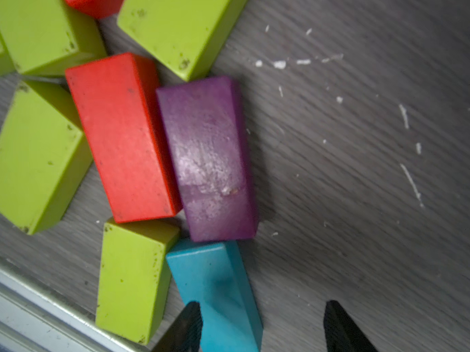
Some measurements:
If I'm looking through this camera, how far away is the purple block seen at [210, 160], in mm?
around 87 mm
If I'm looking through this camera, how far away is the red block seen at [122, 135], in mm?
around 88 mm
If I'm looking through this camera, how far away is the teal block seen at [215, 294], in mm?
around 104 mm
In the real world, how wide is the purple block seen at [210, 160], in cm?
around 2.9 cm
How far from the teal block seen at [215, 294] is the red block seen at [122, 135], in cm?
around 7.4 cm
